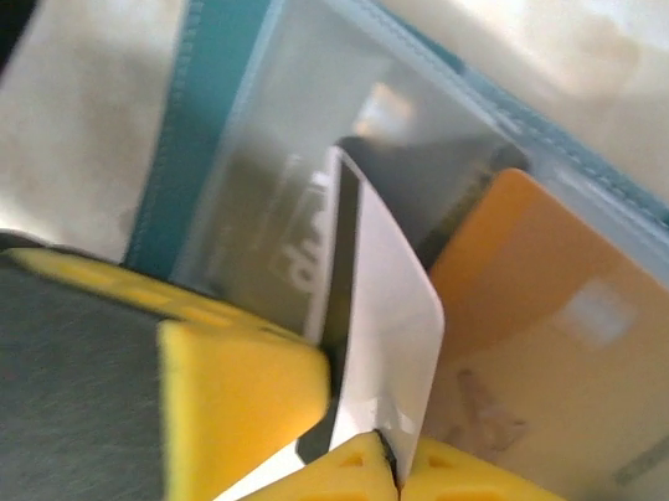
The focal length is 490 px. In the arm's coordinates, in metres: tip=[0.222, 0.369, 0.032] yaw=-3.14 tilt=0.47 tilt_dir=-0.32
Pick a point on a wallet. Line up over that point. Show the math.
Wallet: at (293, 67)
Spot straight below the gripper: (427, 425)
Gap right in the picture ≈ -0.037 m
Gap up in the picture ≈ 0.073 m
Picture right, in the arm's axes = (cos(yaw), sin(yaw)) = (cos(-3.14), sin(-3.14)) = (-1.000, -0.002)
Picture up, in the arm's axes = (-sin(yaw), cos(yaw)) = (0.002, -1.000)
Move = gap right × picture right + gap up × picture up = -0.037 × (-1.000, -0.002) + 0.073 × (0.002, -1.000) = (0.037, -0.073) m
New position = tip + move = (0.222, 0.369) + (0.037, -0.073) = (0.259, 0.296) m
Distance to move = √(0.037² + (-0.073)²) = 0.082 m
Lined up before moving (within 0.02 m)? 0.082 ≥ 0.02, so no
